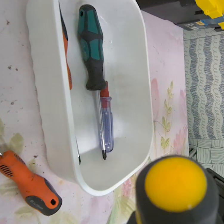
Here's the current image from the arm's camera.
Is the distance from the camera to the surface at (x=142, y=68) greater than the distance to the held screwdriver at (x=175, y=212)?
yes
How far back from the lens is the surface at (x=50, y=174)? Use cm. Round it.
29 centimeters
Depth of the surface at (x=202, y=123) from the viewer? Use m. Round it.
0.71 meters
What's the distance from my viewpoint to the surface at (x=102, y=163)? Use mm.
325 millimeters
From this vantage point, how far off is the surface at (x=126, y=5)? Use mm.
306 millimeters
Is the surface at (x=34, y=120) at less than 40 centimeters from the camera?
yes
